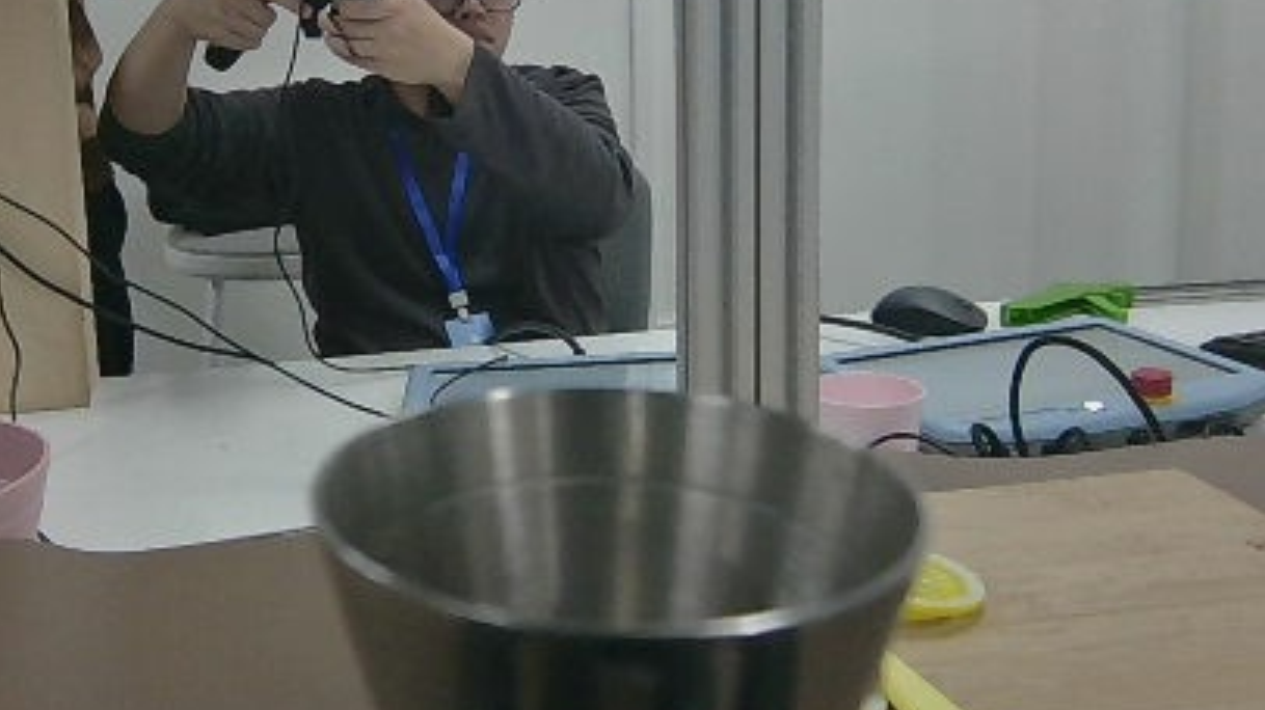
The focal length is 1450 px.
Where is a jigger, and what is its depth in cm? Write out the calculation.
Position in the image: (587, 671)
Opposite edges: (362, 669), (873, 669)
Apparent size = 873 - 362 = 511 px
Actual size ~ 7.0 cm
Distance from the camera = focal length * actual size / apparent size = 1450 * 7.0 / 511 = 19.9 cm
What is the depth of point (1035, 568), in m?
0.570
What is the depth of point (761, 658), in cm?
18.1
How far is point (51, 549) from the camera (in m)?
0.655
